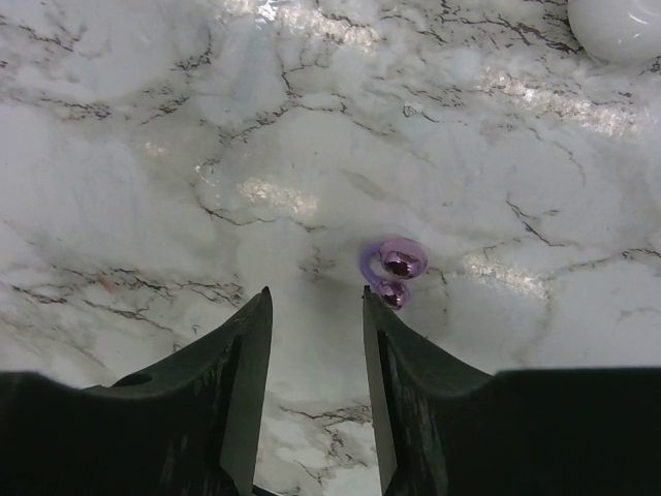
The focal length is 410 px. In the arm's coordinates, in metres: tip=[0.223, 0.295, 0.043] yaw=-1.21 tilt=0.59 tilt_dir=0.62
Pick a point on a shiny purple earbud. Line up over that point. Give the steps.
Shiny purple earbud: pixel (403, 258)
Going straight down, the gripper lands at: (330, 275)
Offset right in the picture ≈ 0.031 m
Offset up in the picture ≈ 0.011 m
Picture right, in the arm's axes = (cos(yaw), sin(yaw)) = (cos(-1.21), sin(-1.21)) = (0.353, -0.936)
Picture up, in the arm's axes = (-sin(yaw), cos(yaw)) = (0.936, 0.353)
Move = offset right · picture right + offset up · picture up = 0.031 · (0.353, -0.936) + 0.011 · (0.936, 0.353) = (0.021, -0.025) m
Goal = tip + move = (0.223, 0.295) + (0.021, -0.025) = (0.244, 0.270) m
Distance to move = √(0.021² + (-0.025)²) = 0.033 m
Lined up to begin with (within 0.02 m)? 0.033 ≥ 0.02, so no
